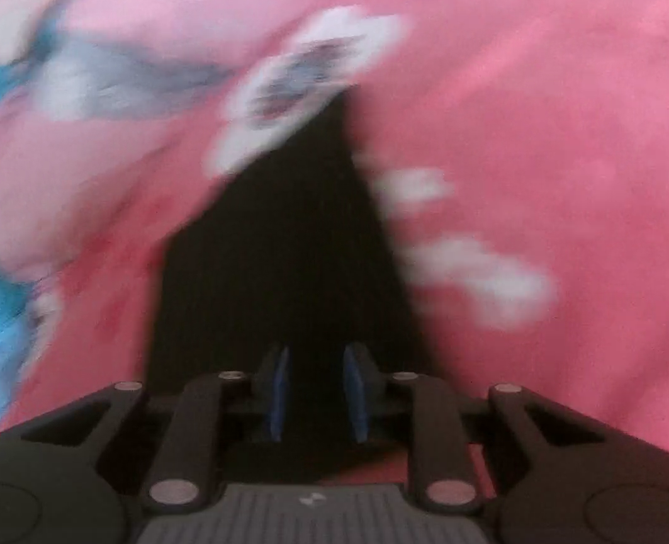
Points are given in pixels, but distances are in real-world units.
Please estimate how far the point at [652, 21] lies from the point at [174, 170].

Approximately 567 mm.

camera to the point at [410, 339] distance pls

That's 198 mm.

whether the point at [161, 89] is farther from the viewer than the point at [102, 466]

Yep

